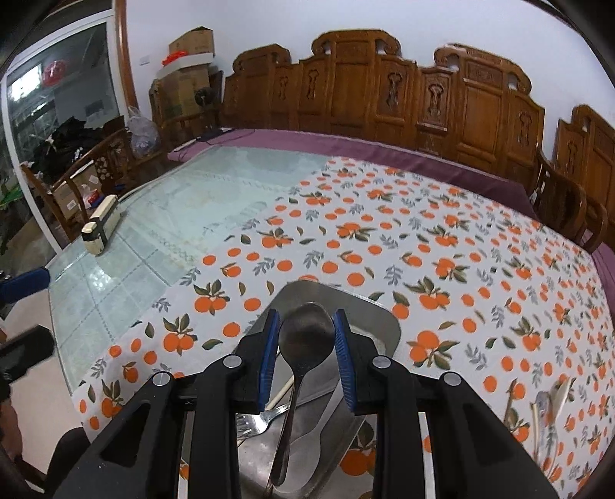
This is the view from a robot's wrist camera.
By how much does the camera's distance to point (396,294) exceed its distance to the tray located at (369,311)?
6.4 cm.
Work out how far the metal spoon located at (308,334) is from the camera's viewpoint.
10.8 cm.
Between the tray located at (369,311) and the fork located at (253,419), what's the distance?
15.2 cm.
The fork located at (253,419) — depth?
18.0 cm.
